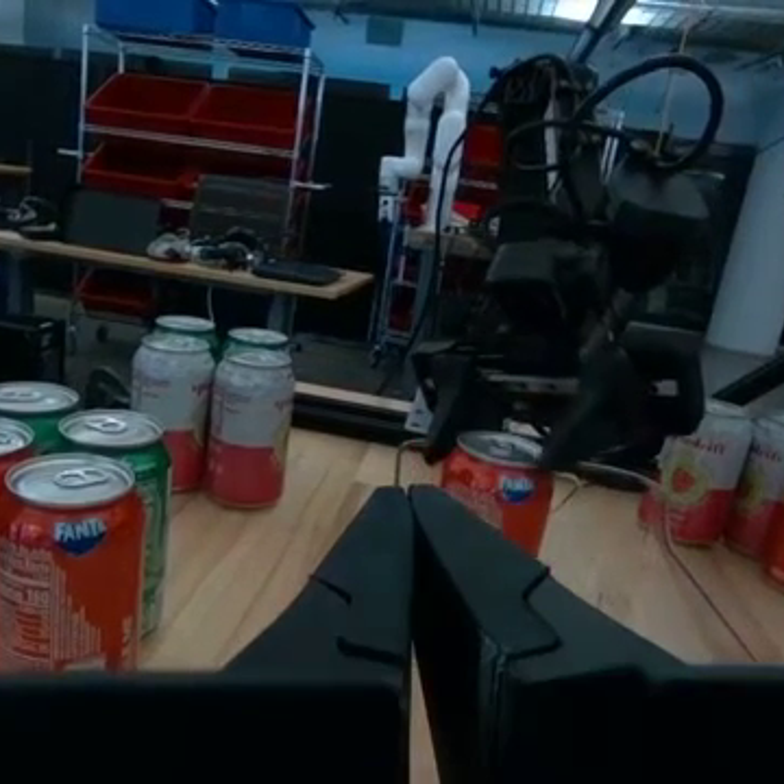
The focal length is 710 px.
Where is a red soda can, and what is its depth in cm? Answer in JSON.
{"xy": [495, 480], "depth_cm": 38.2}
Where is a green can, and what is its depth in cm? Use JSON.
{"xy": [31, 401], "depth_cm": 39.4}
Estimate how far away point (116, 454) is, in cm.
35.1
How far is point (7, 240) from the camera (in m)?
2.741
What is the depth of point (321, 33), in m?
4.333
